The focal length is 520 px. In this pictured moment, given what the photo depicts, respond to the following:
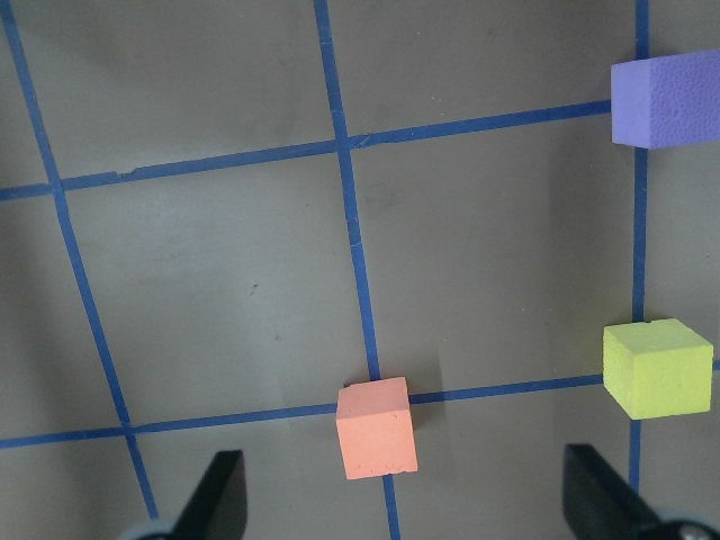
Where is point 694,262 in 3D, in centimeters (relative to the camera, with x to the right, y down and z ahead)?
(28.3, -0.3, 44.7)

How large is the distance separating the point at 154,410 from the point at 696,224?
0.52 metres

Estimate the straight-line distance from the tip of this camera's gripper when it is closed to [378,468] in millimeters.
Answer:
304

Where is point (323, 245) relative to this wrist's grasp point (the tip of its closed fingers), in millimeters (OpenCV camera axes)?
(-48, -78, 291)

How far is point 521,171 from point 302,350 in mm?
248

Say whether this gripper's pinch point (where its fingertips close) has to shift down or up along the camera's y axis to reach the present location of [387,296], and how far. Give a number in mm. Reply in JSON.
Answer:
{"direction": "up", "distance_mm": 33}

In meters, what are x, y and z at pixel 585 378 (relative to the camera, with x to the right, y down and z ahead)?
(0.202, 0.104, 0.481)

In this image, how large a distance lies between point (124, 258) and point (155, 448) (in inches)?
7.71

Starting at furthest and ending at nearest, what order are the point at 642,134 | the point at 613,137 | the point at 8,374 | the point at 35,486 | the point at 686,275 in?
the point at 35,486 > the point at 8,374 > the point at 686,275 > the point at 613,137 > the point at 642,134

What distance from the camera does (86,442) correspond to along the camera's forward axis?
1.687ft

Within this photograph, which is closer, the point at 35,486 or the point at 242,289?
the point at 242,289

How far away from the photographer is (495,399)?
0.49m

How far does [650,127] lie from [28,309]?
53.6cm

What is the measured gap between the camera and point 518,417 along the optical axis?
0.49 m

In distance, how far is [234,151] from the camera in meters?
0.43

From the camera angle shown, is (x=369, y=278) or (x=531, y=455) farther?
(x=531, y=455)

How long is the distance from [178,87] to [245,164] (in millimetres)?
79

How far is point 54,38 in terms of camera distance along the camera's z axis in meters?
0.41

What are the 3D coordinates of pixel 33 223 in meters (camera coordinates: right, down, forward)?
(-0.290, -0.038, 0.451)

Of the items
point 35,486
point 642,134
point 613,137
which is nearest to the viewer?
point 642,134

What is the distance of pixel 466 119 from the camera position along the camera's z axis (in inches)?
16.42

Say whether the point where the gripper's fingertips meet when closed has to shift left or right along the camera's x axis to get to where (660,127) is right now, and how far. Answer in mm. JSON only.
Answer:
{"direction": "right", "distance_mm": 191}

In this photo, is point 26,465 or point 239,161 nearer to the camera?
point 239,161

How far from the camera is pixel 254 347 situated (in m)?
0.48

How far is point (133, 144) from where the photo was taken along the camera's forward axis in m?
0.43

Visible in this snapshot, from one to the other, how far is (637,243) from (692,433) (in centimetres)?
20.4

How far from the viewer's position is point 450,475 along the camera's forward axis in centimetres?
51.4
